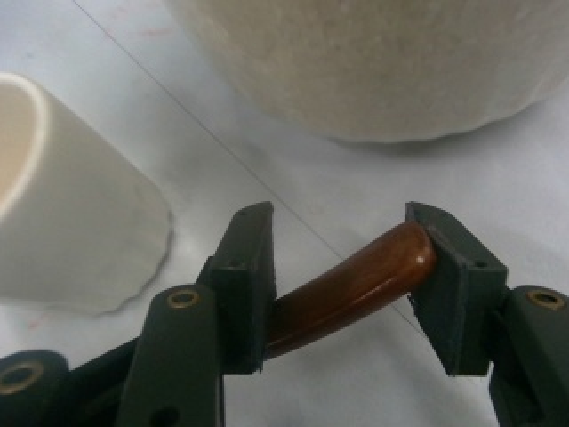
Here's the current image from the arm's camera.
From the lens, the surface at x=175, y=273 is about 15 cm away.
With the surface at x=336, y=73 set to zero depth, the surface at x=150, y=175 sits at 8 cm.
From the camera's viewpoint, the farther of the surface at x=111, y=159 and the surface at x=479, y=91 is the surface at x=111, y=159.
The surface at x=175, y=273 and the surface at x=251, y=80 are 8 cm apart.
